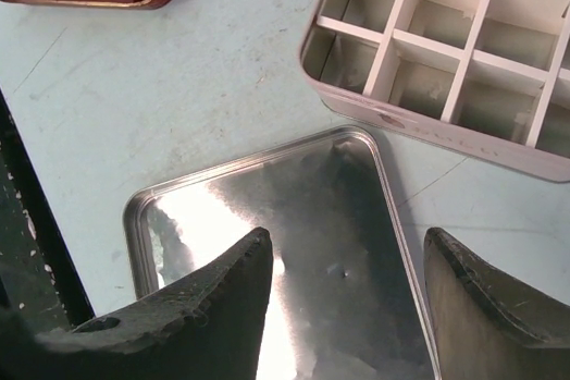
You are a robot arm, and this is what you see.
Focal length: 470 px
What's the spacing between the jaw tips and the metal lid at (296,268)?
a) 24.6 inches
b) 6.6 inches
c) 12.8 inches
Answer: b)
